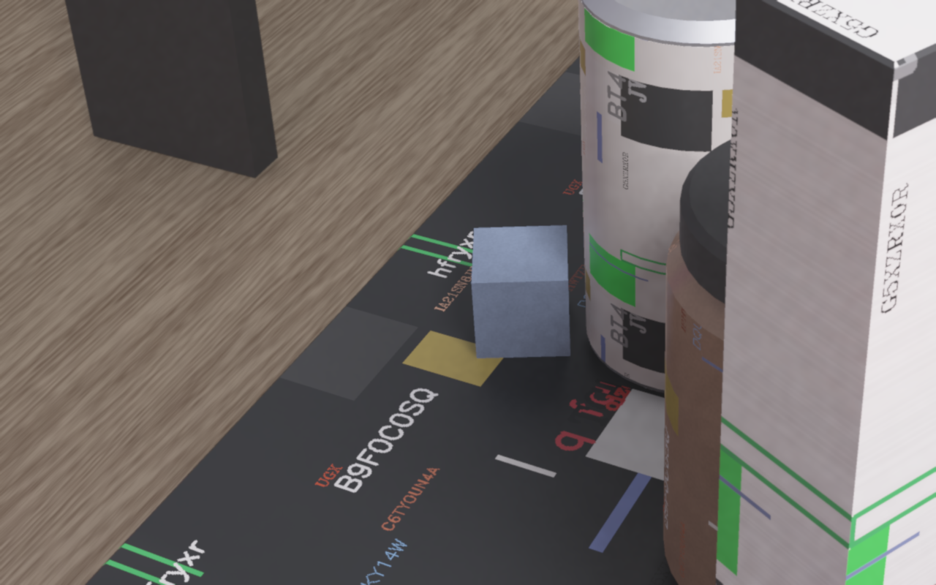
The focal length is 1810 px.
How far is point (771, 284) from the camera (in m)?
0.317
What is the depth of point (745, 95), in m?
0.302
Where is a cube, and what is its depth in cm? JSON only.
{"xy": [521, 292], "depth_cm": 52.6}
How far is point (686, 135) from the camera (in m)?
0.463
